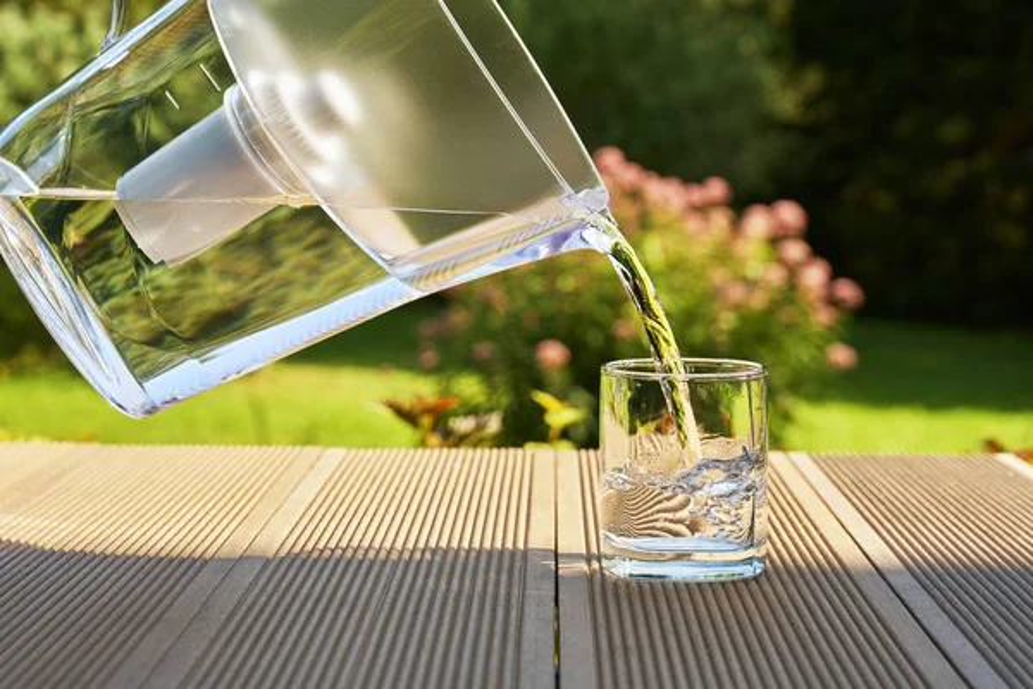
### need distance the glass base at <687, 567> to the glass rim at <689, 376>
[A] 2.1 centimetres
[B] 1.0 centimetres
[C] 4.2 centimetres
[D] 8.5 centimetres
[D]

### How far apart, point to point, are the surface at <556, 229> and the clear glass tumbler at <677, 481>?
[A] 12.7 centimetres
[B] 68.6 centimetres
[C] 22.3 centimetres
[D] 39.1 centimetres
[A]

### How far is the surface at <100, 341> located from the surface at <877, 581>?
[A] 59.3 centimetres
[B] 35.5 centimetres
[B]

